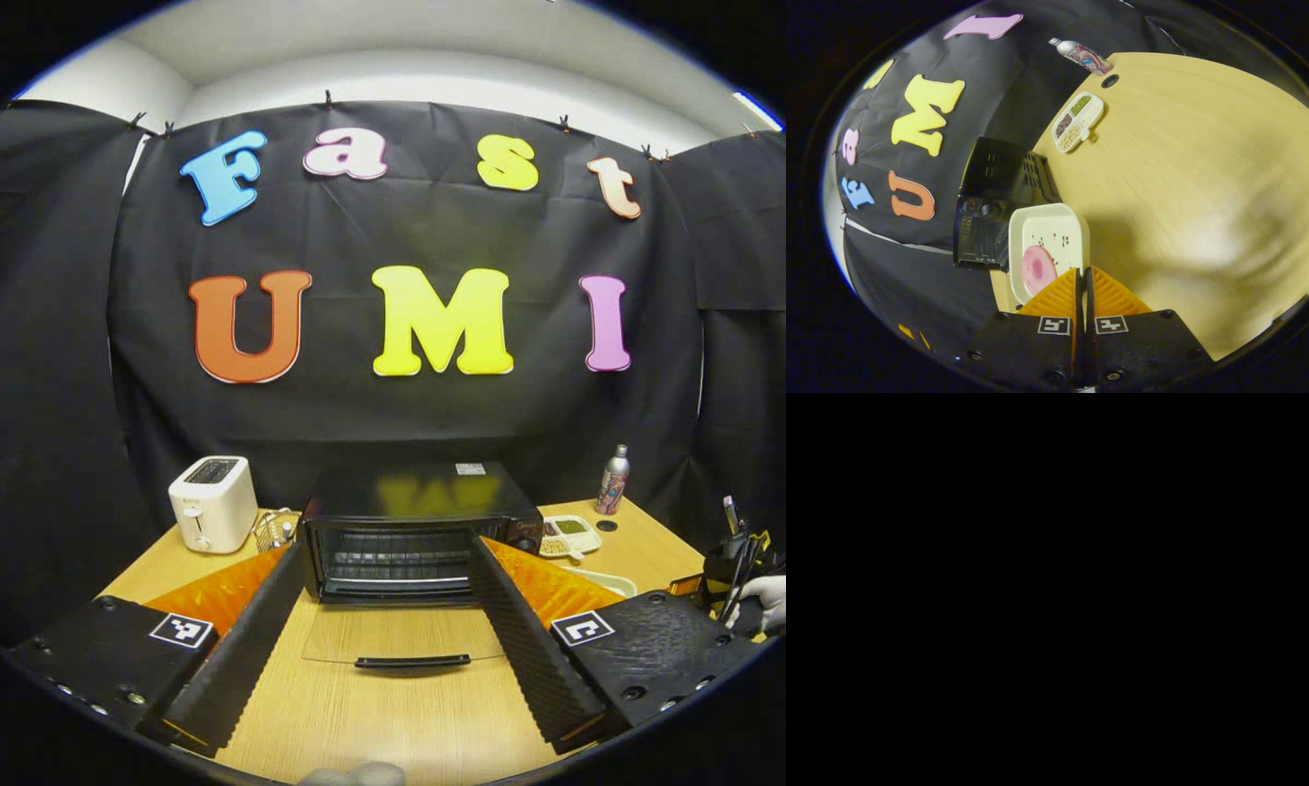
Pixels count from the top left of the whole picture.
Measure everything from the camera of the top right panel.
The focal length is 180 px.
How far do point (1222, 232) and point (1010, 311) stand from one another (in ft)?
2.245

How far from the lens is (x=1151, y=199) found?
0.593 feet

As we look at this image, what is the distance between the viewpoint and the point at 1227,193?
0.098m

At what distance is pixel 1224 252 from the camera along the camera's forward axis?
8.7cm

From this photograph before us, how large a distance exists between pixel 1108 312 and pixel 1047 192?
285mm

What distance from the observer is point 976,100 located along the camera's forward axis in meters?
0.481

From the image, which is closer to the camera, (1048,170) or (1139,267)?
(1139,267)

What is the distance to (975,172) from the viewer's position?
290 mm

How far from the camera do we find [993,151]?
1.204ft

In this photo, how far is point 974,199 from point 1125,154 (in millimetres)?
242

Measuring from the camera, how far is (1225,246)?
0.287ft

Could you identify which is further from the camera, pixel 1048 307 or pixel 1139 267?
pixel 1139 267

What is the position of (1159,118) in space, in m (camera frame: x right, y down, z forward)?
(0.150, -0.128, 0.185)

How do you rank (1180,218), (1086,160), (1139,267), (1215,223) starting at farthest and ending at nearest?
(1086,160)
(1139,267)
(1180,218)
(1215,223)

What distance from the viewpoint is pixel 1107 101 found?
0.965 ft

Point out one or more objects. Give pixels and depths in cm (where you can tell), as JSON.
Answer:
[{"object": "oven", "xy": [993, 191], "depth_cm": 27.7}, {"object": "patterned bottle", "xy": [1083, 54]}, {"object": "white square plate", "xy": [1053, 232], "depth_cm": 19.5}]

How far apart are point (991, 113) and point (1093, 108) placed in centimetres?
40.4

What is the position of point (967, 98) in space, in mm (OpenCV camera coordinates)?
(-304, -382, 465)
